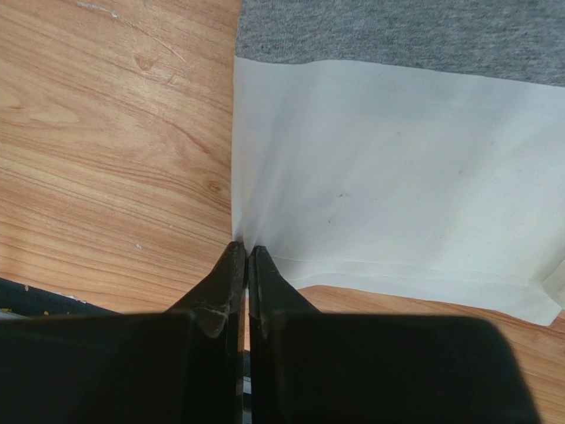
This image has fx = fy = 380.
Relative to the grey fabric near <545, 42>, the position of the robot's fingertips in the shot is lower.
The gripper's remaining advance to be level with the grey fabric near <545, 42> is 1.2 in.
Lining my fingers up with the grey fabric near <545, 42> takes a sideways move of 3.5 in right.
